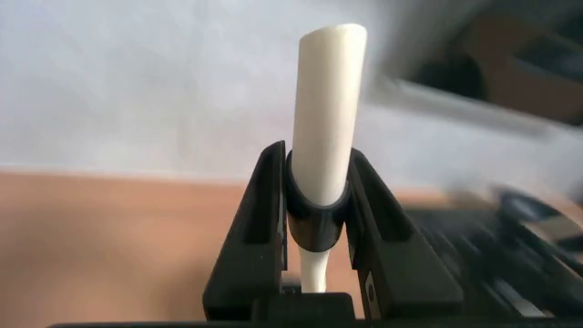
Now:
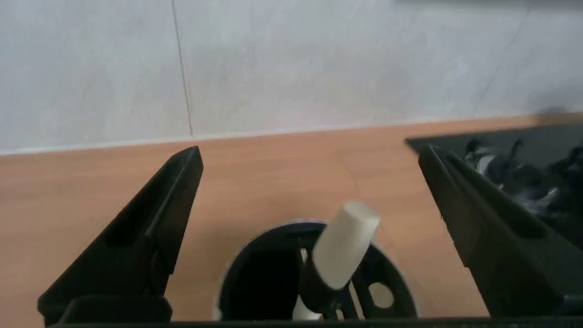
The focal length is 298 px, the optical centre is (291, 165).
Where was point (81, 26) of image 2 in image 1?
[104, 79]
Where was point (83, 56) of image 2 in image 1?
[97, 102]
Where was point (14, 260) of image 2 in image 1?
[8, 286]
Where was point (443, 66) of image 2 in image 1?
[389, 151]
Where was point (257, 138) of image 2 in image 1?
[232, 188]
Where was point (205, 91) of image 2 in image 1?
[196, 144]
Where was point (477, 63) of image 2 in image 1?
[415, 151]
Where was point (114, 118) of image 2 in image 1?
[107, 154]
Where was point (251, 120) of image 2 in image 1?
[229, 172]
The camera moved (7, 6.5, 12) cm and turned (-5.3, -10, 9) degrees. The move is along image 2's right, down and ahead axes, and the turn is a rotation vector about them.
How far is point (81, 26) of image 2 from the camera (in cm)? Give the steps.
Match in image 1: (104, 79)
Lens distortion: small
Without the rotation = (104, 79) rotated by (5.3, 10, -9) degrees = (154, 83)
Disparity in x = 154 - 81 = 73 px
Pixels from centre = 154 - 291 = -137 px
Depth = (focal length × move right - pixels from centre × move ahead) / disparity = (298 × 7 - (-137) × 12) / 73 = (2086 - (-1644)) / 73 = 3730 / 73 = 51.1 cm
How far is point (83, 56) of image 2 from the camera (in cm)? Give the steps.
Match in image 1: (97, 102)
Lens distortion: small
Without the rotation = (97, 102) rotated by (5.3, 10, -9) degrees = (153, 105)
Disparity in x = 153 - 83 = 70 px
Pixels from centre = 153 - 291 = -138 px
Depth = (focal length × move right - pixels from centre × move ahead) / disparity = (298 × 7 - (-138) × 12) / 70 = (2086 - (-1656)) / 70 = 3742 / 70 = 53.5 cm
